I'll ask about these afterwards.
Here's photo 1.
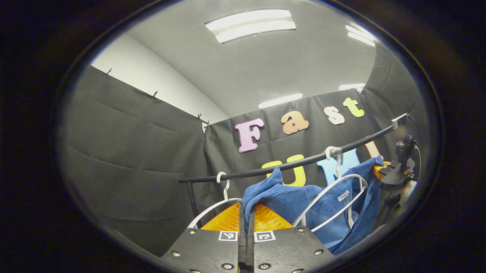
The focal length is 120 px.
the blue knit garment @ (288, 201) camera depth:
126 millimetres.
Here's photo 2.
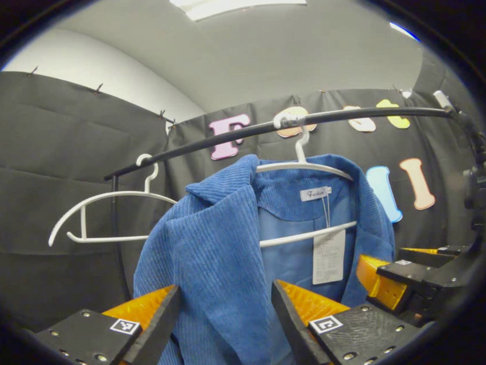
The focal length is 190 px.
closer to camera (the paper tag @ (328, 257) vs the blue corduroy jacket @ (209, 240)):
The blue corduroy jacket.
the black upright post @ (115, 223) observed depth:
369 millimetres.
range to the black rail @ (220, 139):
289 millimetres.
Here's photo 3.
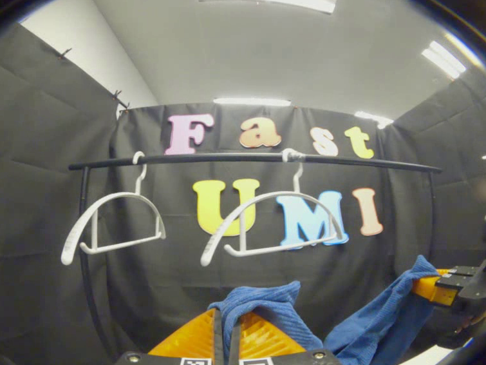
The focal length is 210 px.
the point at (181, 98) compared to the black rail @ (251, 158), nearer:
The black rail @ (251, 158).
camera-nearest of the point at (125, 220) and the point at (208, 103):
The point at (125, 220).
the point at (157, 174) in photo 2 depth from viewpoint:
1052 millimetres.
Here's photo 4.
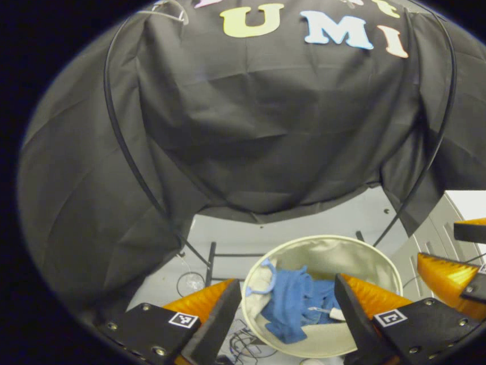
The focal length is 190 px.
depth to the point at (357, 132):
709 millimetres.
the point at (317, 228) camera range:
1031 millimetres.
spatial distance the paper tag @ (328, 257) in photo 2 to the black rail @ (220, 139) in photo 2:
268 millimetres.
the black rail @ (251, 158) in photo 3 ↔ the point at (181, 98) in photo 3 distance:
2852 millimetres.
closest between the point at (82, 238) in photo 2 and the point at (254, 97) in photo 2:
The point at (82, 238) in photo 2.
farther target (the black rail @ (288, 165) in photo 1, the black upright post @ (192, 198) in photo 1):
The black upright post.
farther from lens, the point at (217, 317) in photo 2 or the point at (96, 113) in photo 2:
The point at (96, 113) in photo 2.
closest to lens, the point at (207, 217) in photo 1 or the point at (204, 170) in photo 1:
The point at (207, 217) in photo 1.
